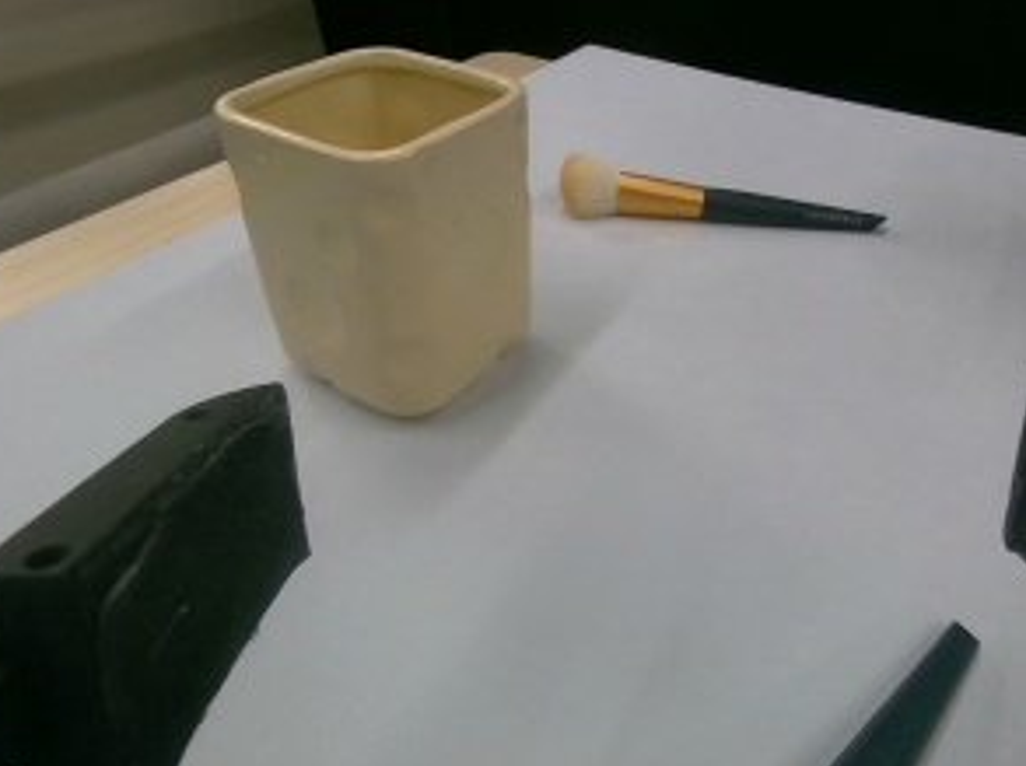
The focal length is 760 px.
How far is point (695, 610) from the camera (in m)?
0.227
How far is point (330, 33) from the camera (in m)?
1.306
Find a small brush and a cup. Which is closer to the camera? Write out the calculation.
Small brush: pixel (607, 190), depth ≈ 40.1 cm
Cup: pixel (432, 288), depth ≈ 24.9 cm
Comparison: 24.9 < 40.1
Answer: cup
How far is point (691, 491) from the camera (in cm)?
26.4
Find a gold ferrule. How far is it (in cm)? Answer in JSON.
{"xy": [653, 197], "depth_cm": 40.3}
